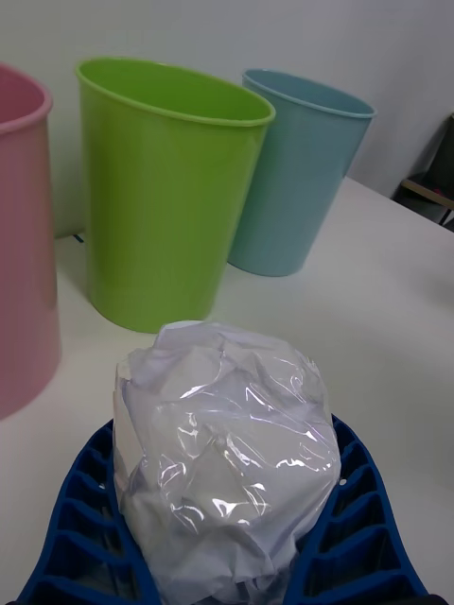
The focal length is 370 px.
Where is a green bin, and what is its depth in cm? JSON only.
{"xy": [167, 175], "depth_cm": 27.8}
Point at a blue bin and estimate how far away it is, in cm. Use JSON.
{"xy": [311, 142], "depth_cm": 39.7}
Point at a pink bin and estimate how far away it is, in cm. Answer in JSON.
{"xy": [28, 318], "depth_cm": 26.0}
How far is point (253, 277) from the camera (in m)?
0.515
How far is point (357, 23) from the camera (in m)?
0.671
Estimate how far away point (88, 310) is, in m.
0.401
